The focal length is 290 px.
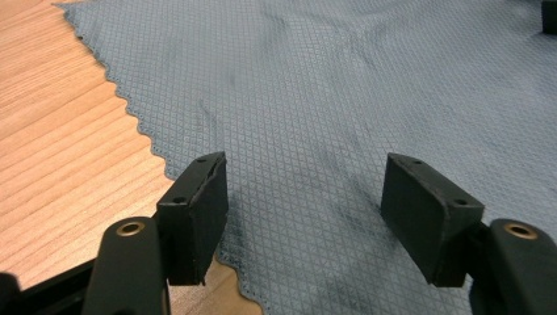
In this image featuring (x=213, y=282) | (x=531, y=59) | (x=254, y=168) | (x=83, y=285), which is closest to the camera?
(x=83, y=285)

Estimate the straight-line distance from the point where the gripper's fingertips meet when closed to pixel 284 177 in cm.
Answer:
0.7

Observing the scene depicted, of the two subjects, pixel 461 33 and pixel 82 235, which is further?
pixel 461 33

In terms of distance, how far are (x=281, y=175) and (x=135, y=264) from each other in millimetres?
68

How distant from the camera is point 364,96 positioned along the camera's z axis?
0.443ft

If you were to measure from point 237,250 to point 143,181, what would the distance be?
0.047 m

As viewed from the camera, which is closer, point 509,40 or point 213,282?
point 213,282

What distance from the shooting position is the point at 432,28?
0.161 m

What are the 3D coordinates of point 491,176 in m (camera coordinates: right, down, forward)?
(0.086, 0.007, 0.114)

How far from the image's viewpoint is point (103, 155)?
4.69 inches

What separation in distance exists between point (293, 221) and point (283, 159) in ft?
0.087

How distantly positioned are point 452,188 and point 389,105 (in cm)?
6.9

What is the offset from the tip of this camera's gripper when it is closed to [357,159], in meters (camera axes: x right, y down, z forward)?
(0.023, -0.007, 0.004)

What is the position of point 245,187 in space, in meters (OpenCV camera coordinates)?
(-0.013, 0.011, 0.111)

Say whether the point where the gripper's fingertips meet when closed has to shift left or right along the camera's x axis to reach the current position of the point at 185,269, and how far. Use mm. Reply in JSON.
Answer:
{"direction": "left", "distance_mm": 32}

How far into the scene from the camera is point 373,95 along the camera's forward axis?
13.5 centimetres

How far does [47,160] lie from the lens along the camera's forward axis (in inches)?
4.64

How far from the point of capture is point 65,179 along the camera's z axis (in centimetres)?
11.3

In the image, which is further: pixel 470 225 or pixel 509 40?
pixel 509 40

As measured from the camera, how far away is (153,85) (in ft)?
0.456

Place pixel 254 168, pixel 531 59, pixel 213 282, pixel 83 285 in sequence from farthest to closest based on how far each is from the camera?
1. pixel 531 59
2. pixel 254 168
3. pixel 213 282
4. pixel 83 285

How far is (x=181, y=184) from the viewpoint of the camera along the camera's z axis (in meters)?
0.074

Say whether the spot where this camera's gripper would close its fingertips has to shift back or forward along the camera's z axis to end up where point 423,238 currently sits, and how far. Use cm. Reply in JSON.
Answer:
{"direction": "back", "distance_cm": 4.1}

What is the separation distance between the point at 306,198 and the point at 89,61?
0.135m

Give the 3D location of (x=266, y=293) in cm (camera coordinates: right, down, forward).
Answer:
(-0.4, 4.4, 9.2)

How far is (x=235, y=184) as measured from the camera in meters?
0.112

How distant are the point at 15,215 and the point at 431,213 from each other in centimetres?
14.1
